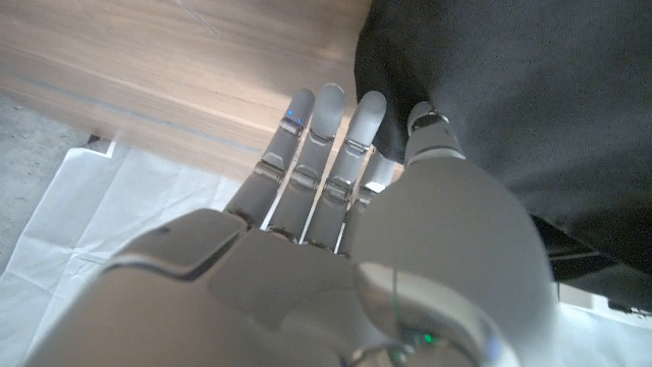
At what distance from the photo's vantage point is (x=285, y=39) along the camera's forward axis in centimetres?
12.9

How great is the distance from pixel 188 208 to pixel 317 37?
561mm

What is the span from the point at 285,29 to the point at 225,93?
0.103 meters

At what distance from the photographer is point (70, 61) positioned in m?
0.228

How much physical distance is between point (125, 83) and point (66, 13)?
80 mm

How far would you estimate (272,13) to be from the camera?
11.6 cm

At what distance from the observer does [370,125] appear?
0.118 meters

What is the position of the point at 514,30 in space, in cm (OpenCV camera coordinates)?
(7.3, -5.9, 8.9)

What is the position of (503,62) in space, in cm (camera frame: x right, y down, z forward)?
(7.8, -5.3, 10.2)

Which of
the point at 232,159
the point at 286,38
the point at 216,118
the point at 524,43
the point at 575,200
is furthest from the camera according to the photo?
the point at 232,159

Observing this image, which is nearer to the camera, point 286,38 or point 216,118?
point 286,38

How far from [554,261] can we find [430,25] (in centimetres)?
28.3

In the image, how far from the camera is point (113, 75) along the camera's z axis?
23.1 cm

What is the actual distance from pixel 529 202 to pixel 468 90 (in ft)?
0.393

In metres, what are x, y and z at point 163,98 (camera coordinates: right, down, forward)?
(-0.180, -0.093, 0.245)

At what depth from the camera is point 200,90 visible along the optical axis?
20.7 centimetres

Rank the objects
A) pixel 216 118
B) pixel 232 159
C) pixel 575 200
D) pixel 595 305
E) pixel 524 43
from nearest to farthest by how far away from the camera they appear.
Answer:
pixel 524 43 → pixel 575 200 → pixel 216 118 → pixel 232 159 → pixel 595 305

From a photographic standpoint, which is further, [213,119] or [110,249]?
[110,249]

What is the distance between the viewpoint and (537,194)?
16.7cm

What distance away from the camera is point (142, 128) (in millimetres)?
380

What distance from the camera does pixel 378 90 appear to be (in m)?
0.122

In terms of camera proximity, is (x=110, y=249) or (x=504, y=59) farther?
(x=110, y=249)

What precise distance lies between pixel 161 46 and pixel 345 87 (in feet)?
0.455
